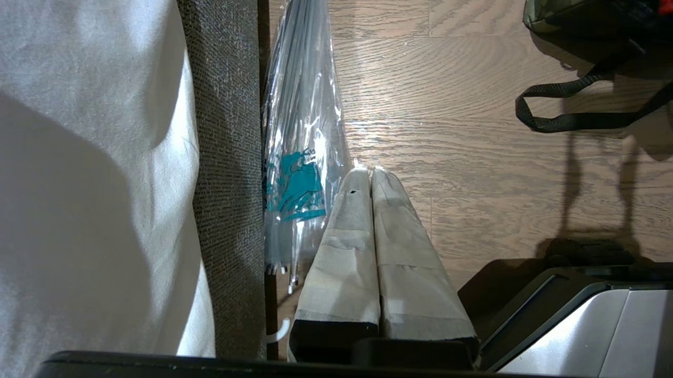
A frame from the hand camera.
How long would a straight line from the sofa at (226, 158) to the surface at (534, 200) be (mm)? 482mm
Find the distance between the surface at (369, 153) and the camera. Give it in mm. 556mm
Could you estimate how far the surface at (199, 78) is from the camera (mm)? 264mm
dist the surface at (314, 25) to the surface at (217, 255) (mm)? 389mm
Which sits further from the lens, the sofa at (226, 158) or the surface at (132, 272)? The sofa at (226, 158)
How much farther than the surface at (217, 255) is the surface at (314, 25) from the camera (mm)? 222mm
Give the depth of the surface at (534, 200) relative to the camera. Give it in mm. 546mm
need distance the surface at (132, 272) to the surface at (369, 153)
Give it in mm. 429mm
